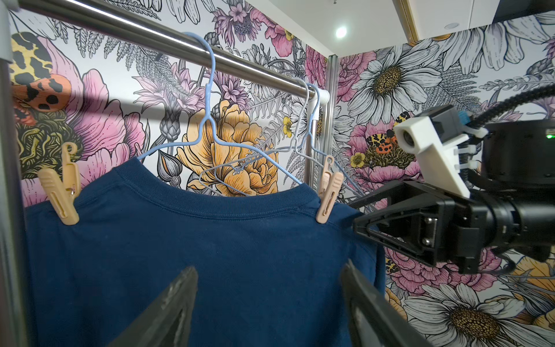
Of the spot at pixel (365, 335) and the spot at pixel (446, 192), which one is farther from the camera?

The spot at pixel (446, 192).

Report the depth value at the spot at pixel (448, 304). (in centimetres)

~62.6 cm.

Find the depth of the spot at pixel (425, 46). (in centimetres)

~62.6 cm.

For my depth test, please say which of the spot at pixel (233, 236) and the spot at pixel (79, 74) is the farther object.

The spot at pixel (79, 74).

